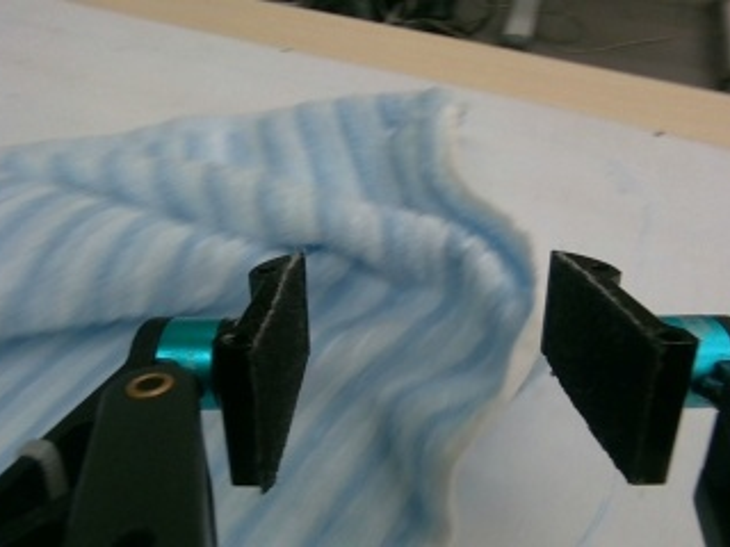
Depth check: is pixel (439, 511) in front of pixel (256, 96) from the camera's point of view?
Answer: Yep
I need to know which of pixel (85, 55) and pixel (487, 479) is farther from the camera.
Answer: Pixel (85, 55)
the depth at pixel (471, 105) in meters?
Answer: 0.246 meters
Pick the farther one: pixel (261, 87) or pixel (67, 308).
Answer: Pixel (261, 87)
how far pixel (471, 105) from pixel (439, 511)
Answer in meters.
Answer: 0.188 meters
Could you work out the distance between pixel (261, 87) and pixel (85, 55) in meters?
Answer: 0.115 meters
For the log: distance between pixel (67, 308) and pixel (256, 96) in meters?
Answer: 0.143 meters
